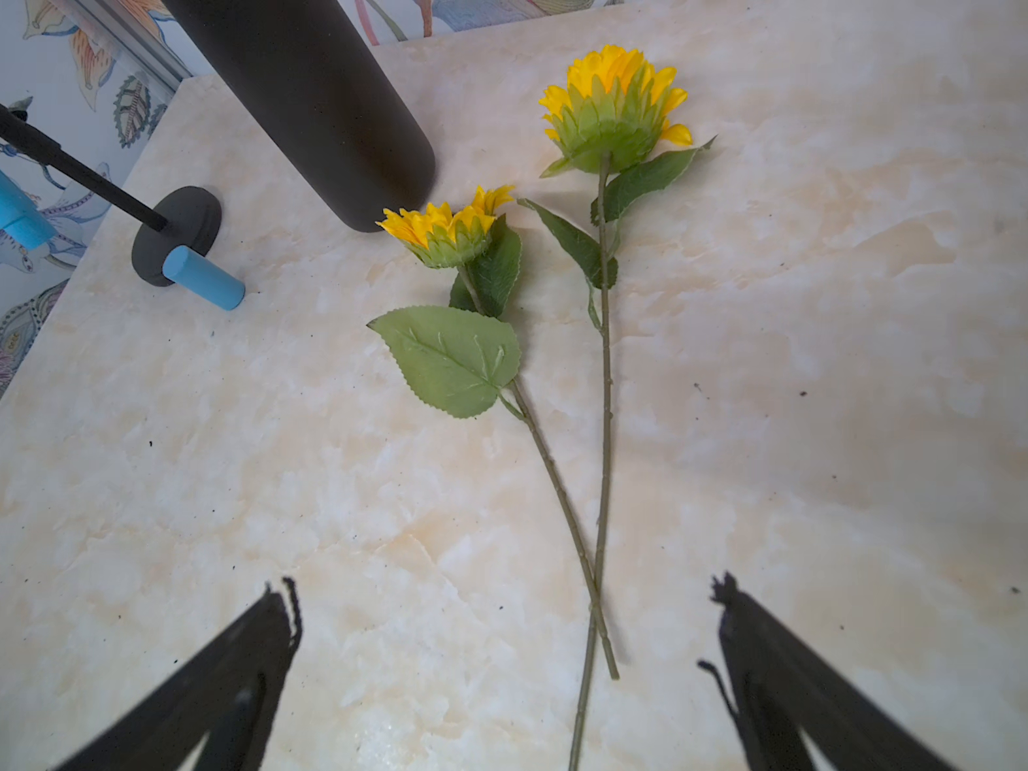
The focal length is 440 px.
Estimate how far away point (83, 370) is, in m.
0.468
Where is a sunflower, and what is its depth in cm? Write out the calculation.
Position in the image: (611, 107)
Endpoints: (548, 112), (681, 103)
Span in pixels = √((681 - 548)² + (112 - 103)²) = 133 px
Real span ≈ 8.3 cm
Depth = focal length × real span / span in pixels = 440 × 8.3 / 133 = 27.5 cm
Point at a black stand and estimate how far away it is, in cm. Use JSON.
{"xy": [184, 221], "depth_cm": 46.1}
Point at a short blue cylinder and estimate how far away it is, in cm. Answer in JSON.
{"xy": [188, 268], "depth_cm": 36.9}
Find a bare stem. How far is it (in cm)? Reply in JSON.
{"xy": [606, 393], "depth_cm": 25.6}
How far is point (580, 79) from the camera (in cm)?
26.6
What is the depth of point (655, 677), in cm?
20.9
